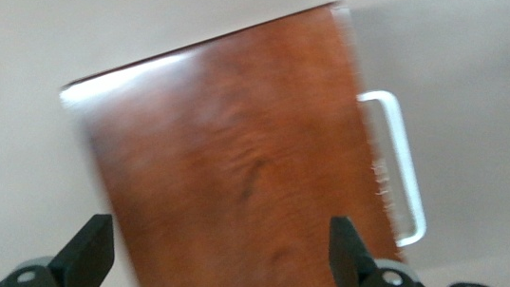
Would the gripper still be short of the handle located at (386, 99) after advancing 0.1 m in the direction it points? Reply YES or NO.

YES

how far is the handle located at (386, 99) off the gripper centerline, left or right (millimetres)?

About 209 mm right, I think.

